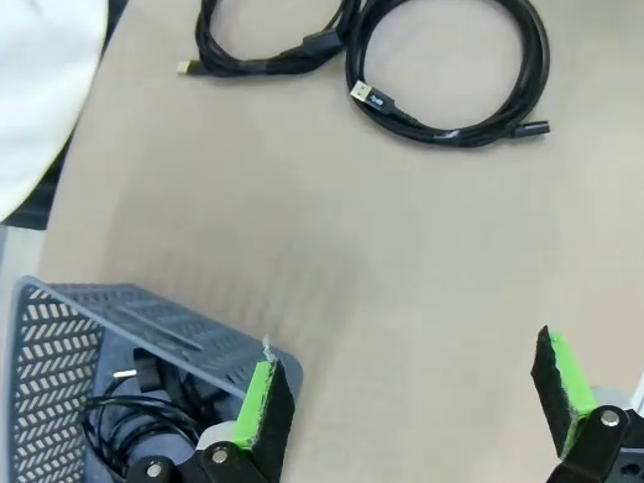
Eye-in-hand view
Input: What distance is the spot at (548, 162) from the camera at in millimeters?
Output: 325 mm, roughly.
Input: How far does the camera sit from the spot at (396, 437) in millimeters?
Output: Its depth is about 348 mm.
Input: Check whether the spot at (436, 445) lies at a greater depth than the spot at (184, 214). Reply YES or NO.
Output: NO
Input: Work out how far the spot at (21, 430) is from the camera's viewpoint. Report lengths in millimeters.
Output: Approximately 314 mm.
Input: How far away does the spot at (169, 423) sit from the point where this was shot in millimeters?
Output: The camera is 361 mm from the spot at (169, 423).
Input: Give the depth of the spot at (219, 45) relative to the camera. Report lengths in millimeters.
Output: I'd estimate 390 mm.
